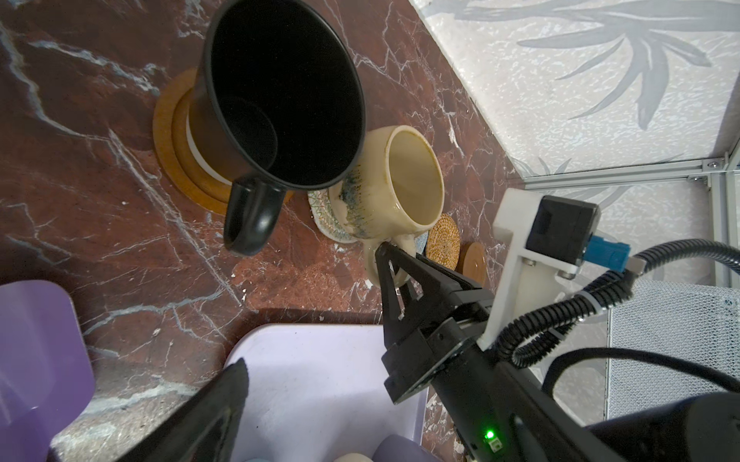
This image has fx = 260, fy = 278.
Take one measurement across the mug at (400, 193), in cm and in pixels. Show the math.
Real size ≈ 10.9 cm
Edge pixels: (341, 226), (441, 172)
Size in pixels = √((441 - 341)² + (226 - 172)²) = 114 px
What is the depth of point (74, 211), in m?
0.153
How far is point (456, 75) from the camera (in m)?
0.469
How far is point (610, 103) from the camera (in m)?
0.508
